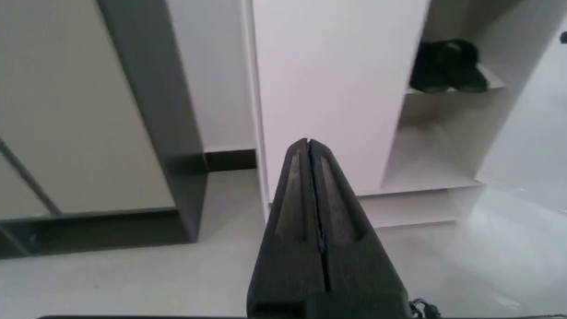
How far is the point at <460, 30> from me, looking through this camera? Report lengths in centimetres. Approximately 74 centimetres
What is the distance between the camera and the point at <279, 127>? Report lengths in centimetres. Approximately 56 centimetres
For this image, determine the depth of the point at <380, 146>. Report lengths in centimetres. Approximately 61 centimetres
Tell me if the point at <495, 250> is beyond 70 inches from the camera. No
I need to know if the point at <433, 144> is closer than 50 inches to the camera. Yes
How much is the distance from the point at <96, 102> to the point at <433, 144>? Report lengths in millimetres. Approximately 772 millimetres
